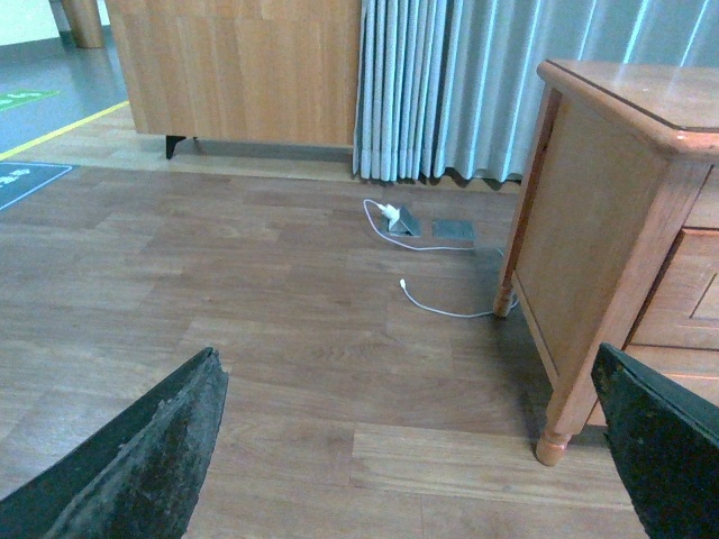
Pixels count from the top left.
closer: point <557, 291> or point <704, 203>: Point <704, 203>.
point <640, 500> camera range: 84 millimeters.
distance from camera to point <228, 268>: 1114 millimeters.
